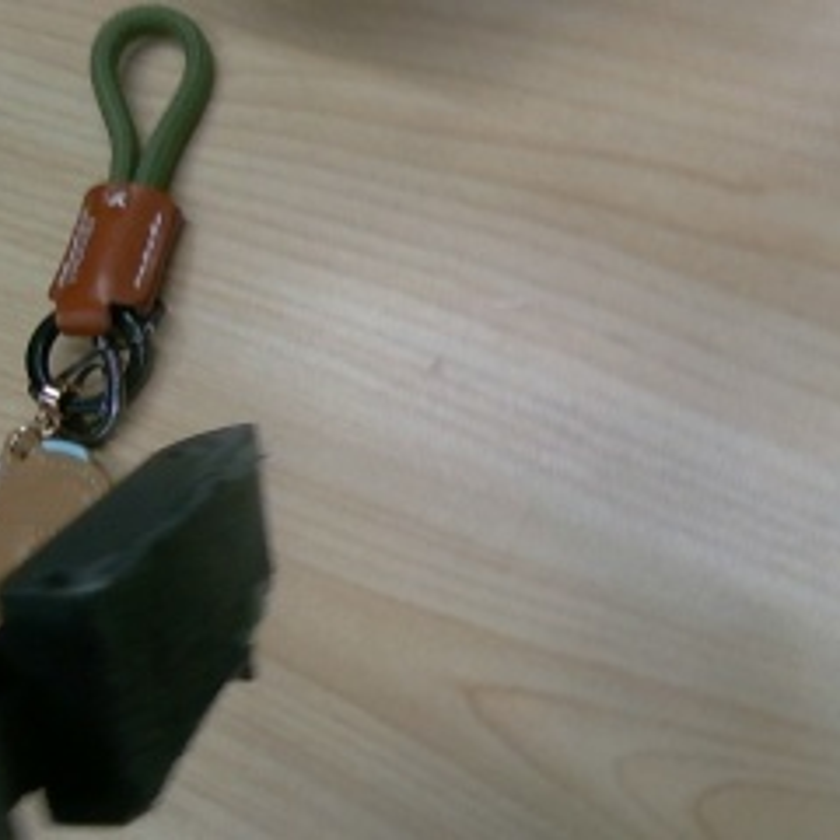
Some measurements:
Question: Would rotating the camera to the right push the orange tag @ (124, 232) further from the centre of view?
Answer: yes

Question: The orange tag @ (124, 232) would fall on which page of a book spread, left or right, if the image is printed mirrored?
Answer: right

